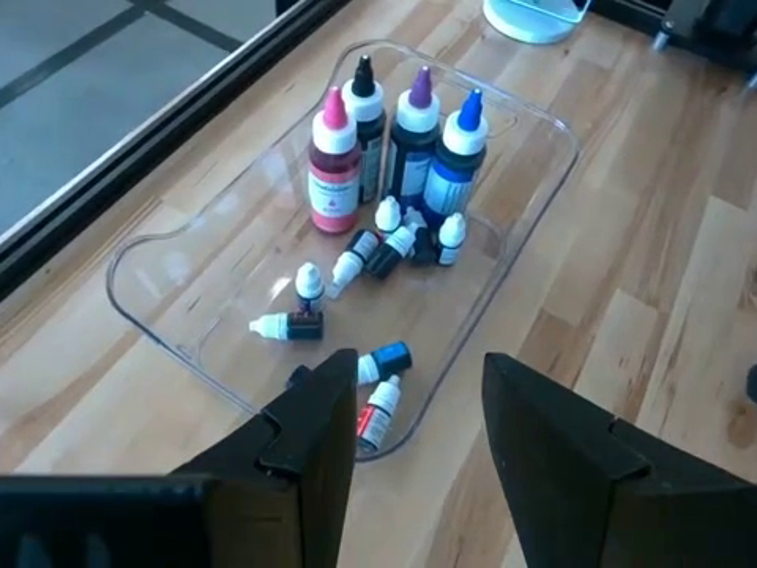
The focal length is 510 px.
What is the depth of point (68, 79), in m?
1.679
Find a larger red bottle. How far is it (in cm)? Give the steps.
Pixel: (333, 180)
Opposite edges: (309, 158), (361, 161)
Span in the image = √((361 - 309)² + (161 - 158)²) = 52 px
True span ≈ 3.4 cm
Distance from the camera = focal length × true span / span in the image = 510 × 3.4 / 52 = 33.3 cm
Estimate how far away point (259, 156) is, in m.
0.430
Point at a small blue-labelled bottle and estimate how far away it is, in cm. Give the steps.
Pixel: (459, 160)
Opposite edges: (435, 150), (478, 166)
Span in the image = √((478 - 435)² + (166 - 150)²) = 46 px
True span ≈ 3.0 cm
Distance from the camera = focal length × true span / span in the image = 510 × 3.0 / 46 = 33.3 cm
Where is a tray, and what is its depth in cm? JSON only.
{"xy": [199, 276], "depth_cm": 36.7}
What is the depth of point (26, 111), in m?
1.586
